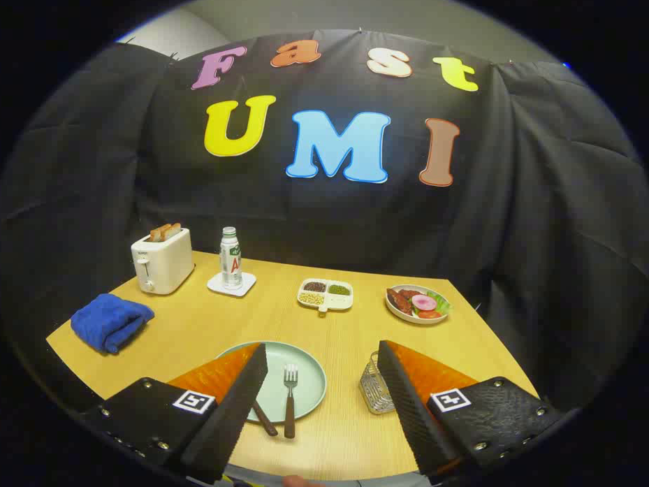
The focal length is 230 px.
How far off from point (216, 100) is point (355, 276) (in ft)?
3.344

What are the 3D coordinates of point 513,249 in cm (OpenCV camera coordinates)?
(75.5, 1.1, 68.6)

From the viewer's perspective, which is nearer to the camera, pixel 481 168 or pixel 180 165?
pixel 481 168

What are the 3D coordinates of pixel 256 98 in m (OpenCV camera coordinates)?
(-0.263, -0.661, 0.701)

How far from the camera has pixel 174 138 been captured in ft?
2.531

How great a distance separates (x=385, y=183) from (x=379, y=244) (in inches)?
9.94

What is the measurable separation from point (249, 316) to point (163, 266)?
29.5cm

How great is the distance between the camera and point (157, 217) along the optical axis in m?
0.887

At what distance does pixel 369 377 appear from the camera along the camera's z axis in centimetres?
29.9

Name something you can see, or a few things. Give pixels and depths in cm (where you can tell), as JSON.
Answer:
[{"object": "wire cutlery holder", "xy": [375, 393]}, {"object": "bench", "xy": [350, 428]}, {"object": "plate", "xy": [311, 376], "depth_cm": 33.8}, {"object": "divided dish", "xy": [325, 294], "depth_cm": 63.9}, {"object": "fork", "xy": [290, 400], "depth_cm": 28.4}]

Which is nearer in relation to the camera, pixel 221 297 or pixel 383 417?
pixel 383 417

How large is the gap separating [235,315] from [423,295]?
53.4cm

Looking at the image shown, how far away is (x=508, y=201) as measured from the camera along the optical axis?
69.8cm

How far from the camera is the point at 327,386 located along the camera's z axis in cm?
32.9

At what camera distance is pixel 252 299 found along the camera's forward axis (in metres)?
0.597

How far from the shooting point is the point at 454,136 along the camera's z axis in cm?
66.6

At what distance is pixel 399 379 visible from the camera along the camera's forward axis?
9.2cm

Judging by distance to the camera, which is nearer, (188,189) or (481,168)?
(481,168)
